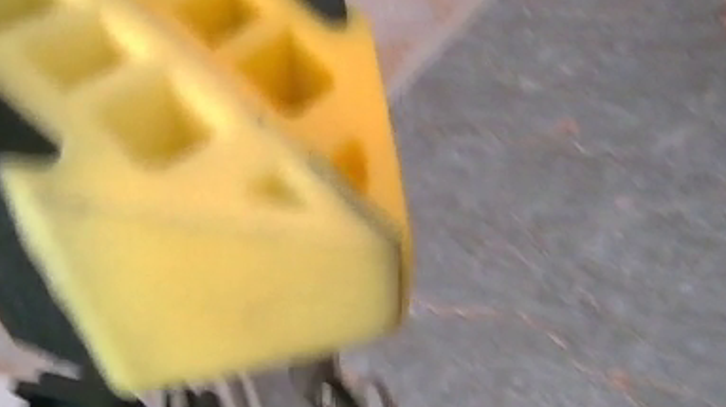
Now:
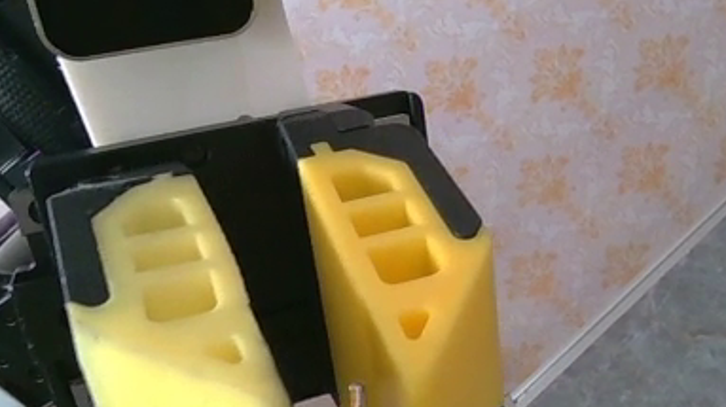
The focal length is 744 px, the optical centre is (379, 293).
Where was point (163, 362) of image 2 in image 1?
moved
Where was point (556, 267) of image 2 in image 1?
hidden
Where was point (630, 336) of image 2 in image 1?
hidden
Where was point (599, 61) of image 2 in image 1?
out of view
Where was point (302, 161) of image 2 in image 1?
moved
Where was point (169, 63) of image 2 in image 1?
out of view
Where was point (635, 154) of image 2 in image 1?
out of view
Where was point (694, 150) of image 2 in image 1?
out of view
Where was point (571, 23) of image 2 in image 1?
out of view
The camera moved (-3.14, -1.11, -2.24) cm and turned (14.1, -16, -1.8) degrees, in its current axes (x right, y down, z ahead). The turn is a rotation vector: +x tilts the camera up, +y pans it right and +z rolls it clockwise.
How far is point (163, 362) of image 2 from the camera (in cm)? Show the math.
Same point in image 1: it moved, so can't triangulate
Depth ≈ 10.2 cm
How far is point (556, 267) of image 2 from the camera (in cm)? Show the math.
Same point in image 1: hidden, so can't triangulate
Depth ≈ 71.2 cm
